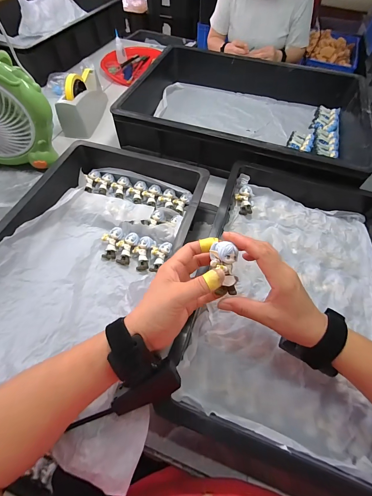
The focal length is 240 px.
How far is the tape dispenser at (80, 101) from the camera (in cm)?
71.0
